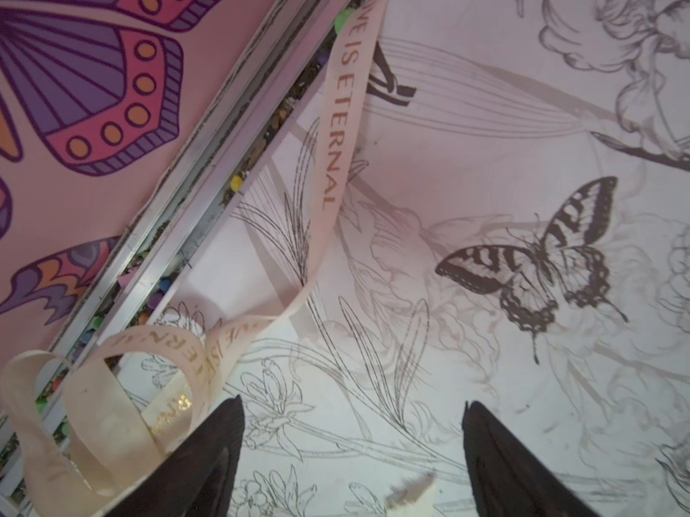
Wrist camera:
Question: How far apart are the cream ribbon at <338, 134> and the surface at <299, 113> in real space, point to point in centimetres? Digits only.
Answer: 2.4

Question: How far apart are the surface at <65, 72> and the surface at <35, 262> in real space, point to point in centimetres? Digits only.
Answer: 10.5

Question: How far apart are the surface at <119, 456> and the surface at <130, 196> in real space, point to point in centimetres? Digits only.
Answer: 14.0

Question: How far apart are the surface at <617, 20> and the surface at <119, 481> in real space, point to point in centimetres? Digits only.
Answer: 32.4

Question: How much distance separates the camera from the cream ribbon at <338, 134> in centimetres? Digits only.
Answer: 14.0

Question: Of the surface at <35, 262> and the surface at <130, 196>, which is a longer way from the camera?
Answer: surface at <130, 196>

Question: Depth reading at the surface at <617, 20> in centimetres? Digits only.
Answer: 12.8

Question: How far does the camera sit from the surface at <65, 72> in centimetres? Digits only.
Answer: 11.7

